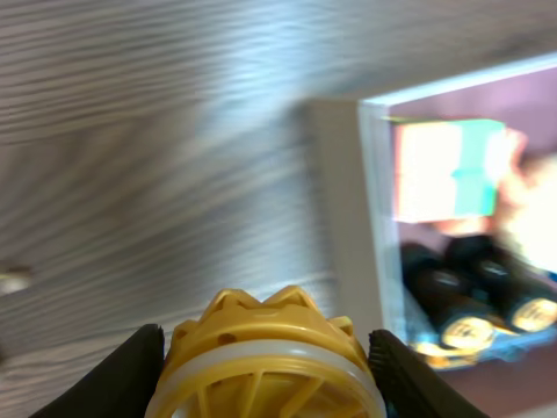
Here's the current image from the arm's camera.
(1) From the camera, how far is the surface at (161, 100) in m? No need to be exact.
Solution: 0.20 m
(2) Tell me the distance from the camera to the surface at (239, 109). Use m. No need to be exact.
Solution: 0.21 m
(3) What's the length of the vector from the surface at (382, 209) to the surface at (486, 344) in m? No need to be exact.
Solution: 0.13 m
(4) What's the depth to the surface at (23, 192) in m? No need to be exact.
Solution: 0.20 m
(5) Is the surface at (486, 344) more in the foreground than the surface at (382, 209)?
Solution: no
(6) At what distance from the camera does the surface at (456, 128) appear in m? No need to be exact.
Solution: 0.19 m
